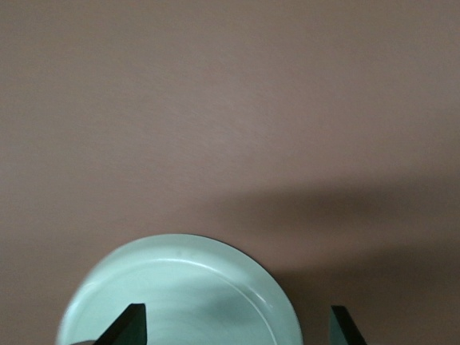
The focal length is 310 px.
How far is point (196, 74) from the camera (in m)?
0.202
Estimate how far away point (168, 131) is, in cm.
20.7
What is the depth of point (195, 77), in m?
0.203
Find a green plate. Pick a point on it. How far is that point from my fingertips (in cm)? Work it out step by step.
Where the fingertips would meet: pixel (238, 312), depth ≈ 16.4 cm
Green plate: pixel (222, 323), depth ≈ 20.7 cm
Ahead = object depth - fingertip depth = 20.7 - 16.4 = 4.3 cm
Right of the fingertips ≈ -1.4 cm
Down from the fingertips ≈ 2.3 cm
Total distance = √(ahead² + right² + down²) = √(4.3² + (-1.4)² + 2.3²) = 5.1 cm
